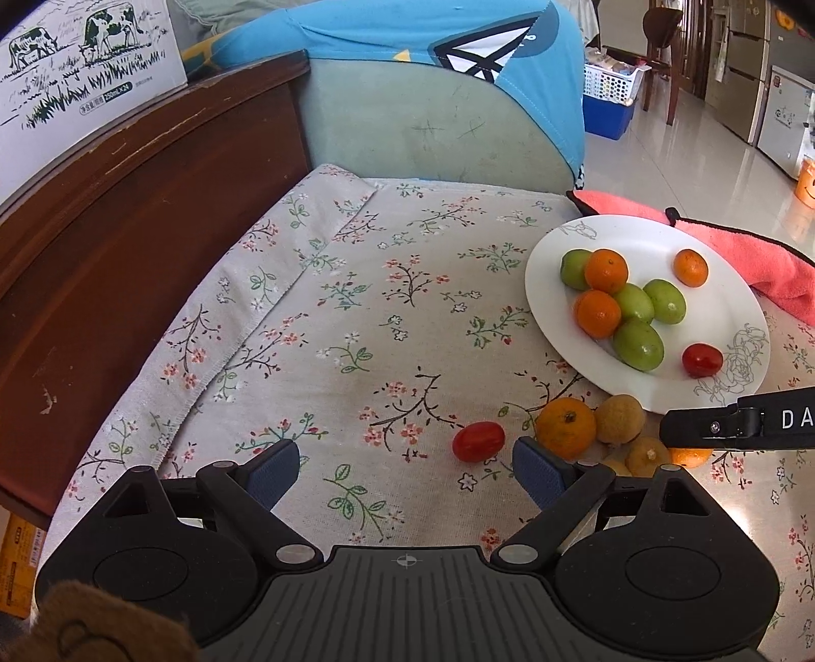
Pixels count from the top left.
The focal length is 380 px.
Operator: closest to cam between the cherry tomato at <479, 442> and the plate at <637, 240>?
Robot: The cherry tomato is closer to the camera.
Operator: Could you tell me whether the cherry tomato at <479, 442> would fit into a gap 2 inches wide?
Robot: Yes.
Operator: If I'm looking through this camera, how far away is the green cushion at <433, 128>? Round it.
Robot: Approximately 14 inches.
Operator: Tell me the distance between the green cushion at <433, 128> and the plate at <637, 240>. Round it.
Robot: 9 inches
